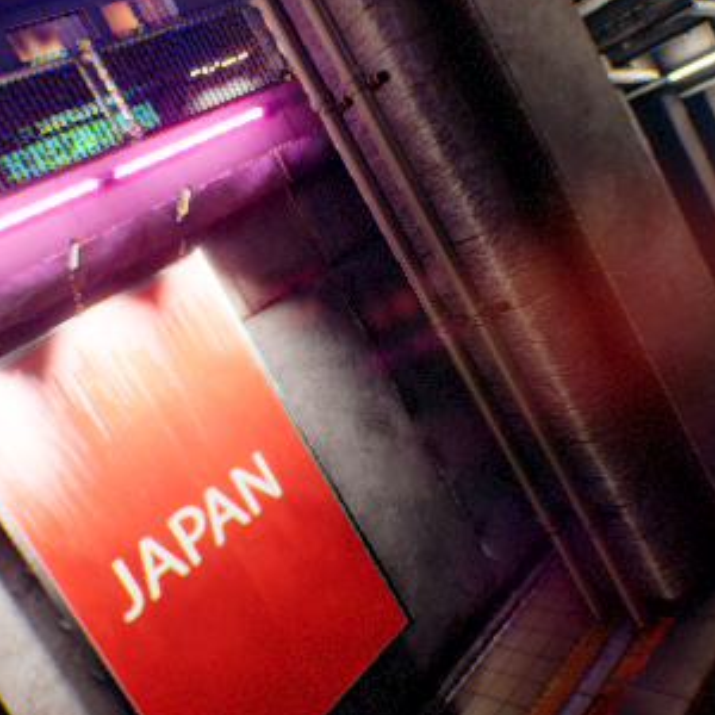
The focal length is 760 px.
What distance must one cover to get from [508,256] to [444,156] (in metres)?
1.16

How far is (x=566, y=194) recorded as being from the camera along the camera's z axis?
7.47 metres

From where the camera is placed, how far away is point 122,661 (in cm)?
641

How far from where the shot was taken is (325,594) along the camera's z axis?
7599 millimetres

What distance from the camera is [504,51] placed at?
7.17 m

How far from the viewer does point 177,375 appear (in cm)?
701

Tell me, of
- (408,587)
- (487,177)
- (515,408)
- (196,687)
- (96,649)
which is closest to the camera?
(96,649)

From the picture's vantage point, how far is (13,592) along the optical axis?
6.61 m

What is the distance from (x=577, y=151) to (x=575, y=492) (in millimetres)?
3459

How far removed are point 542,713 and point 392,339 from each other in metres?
4.31

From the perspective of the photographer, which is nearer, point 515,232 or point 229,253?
point 515,232

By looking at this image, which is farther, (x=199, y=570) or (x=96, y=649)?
(x=199, y=570)

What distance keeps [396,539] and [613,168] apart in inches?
188

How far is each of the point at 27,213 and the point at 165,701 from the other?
4581 millimetres

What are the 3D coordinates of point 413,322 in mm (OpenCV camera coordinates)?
(701, -457, 9633)

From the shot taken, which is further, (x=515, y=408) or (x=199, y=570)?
(x=515, y=408)

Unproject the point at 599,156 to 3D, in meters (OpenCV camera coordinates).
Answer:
(2.49, -2.09, 7.81)

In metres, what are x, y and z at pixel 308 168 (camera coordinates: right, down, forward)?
(-0.57, -2.22, 8.76)

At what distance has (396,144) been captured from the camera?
283 inches

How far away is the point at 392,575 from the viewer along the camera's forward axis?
29.2 ft

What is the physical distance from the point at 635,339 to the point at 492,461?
9.56 feet

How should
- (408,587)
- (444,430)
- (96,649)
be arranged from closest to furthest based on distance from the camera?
(96,649), (408,587), (444,430)

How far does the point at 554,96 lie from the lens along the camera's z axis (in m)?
7.52
